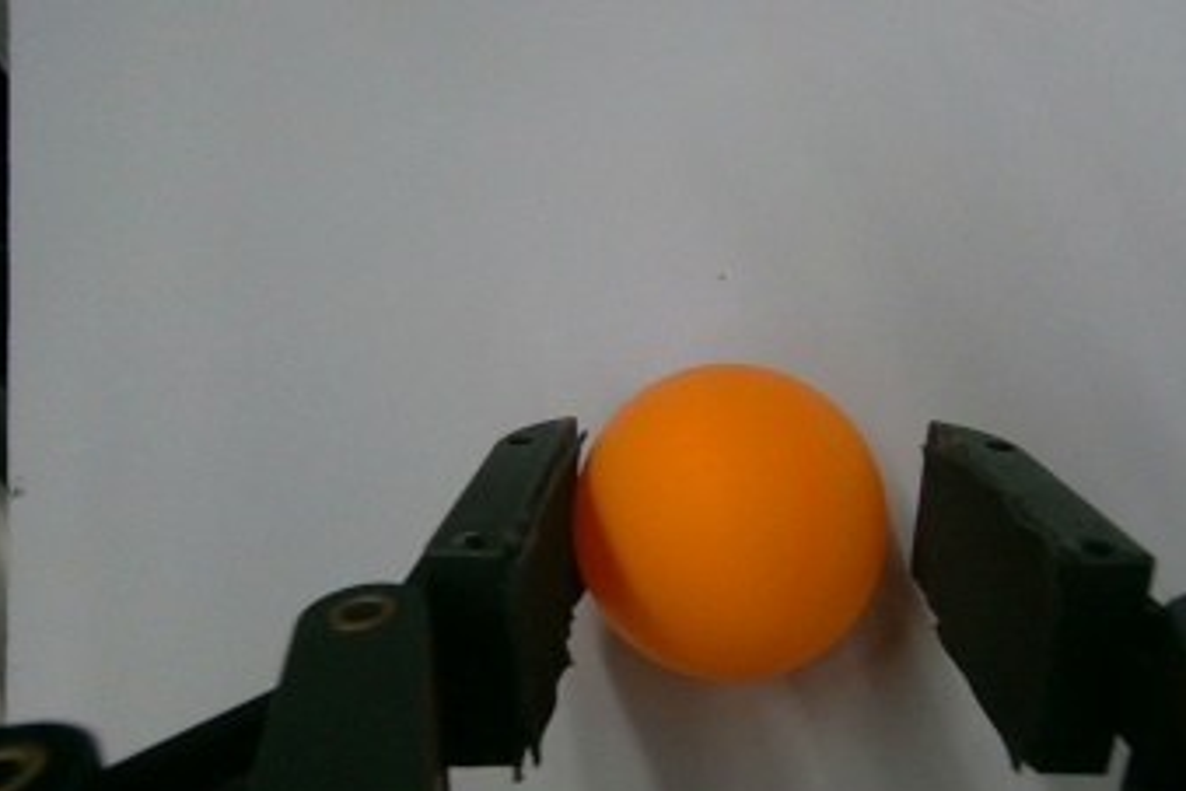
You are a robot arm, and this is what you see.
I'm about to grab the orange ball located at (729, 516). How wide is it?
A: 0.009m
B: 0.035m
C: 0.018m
B
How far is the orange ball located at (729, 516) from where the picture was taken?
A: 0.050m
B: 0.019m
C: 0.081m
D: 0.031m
C
